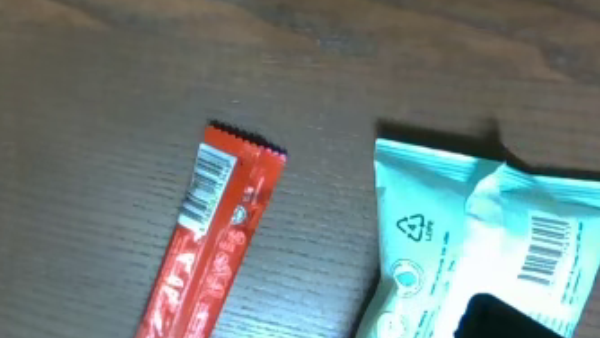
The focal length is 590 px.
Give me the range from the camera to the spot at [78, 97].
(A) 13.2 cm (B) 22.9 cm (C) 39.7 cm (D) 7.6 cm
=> B
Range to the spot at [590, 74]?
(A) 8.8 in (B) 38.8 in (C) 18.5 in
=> A
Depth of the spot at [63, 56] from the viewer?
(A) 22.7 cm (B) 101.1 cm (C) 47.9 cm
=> A
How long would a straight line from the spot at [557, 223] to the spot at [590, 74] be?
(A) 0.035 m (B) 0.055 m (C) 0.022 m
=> B
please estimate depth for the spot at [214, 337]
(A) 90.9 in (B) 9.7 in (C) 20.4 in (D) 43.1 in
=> B
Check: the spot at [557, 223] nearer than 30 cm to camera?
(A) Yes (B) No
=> A
